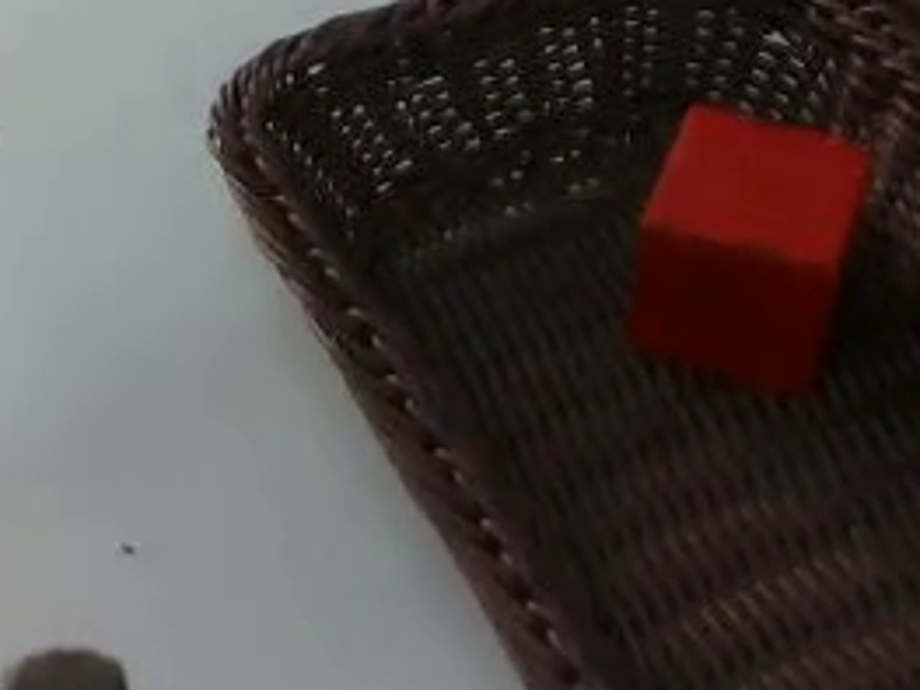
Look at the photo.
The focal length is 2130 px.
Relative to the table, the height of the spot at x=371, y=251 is 0.6 in.
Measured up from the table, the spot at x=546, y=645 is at 2.4 in.
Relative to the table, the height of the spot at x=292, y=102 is 2.2 in.
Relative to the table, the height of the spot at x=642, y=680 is 0.6 in.
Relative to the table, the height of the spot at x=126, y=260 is 0.0 in.
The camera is 17.6 in above the table.
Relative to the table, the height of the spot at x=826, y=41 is 2.0 in.
